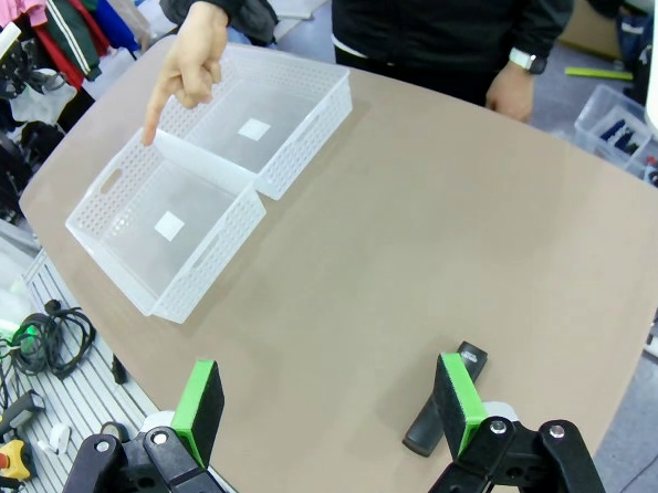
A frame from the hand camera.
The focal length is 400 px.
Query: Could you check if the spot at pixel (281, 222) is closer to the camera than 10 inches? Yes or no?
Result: no
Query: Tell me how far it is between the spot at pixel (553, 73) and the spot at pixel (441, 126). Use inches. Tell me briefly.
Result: roughly 65.9 inches
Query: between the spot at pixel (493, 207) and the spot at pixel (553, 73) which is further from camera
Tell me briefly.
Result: That's the spot at pixel (553, 73).
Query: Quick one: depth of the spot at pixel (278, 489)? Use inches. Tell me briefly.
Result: It's 15.0 inches away.
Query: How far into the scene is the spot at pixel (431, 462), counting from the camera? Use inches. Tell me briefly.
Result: 14.0 inches from the camera.
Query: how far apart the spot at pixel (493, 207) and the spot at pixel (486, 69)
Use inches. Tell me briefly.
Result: My estimate is 12.1 inches.
